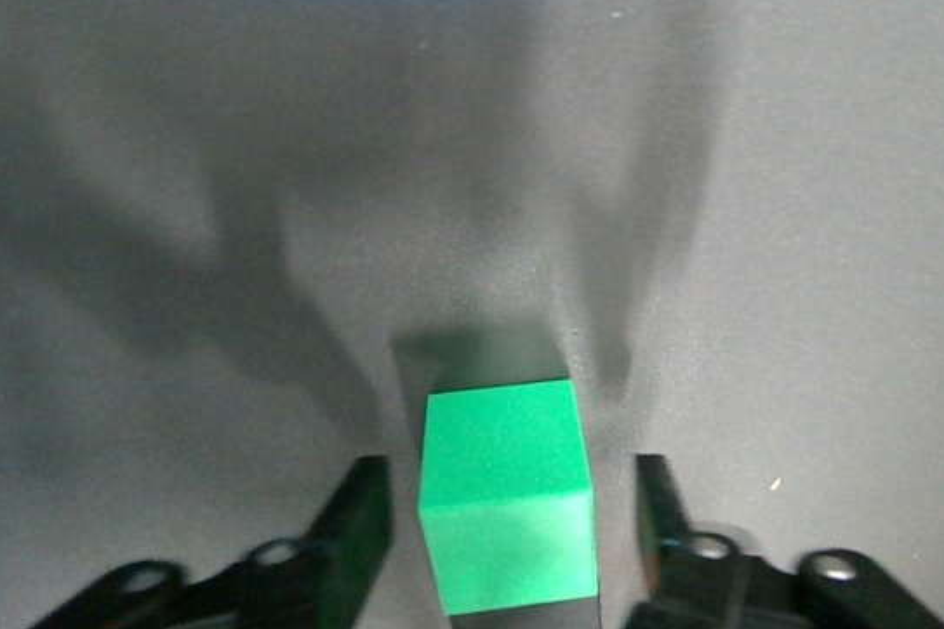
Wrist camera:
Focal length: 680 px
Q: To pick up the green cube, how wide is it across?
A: 1.4 in.
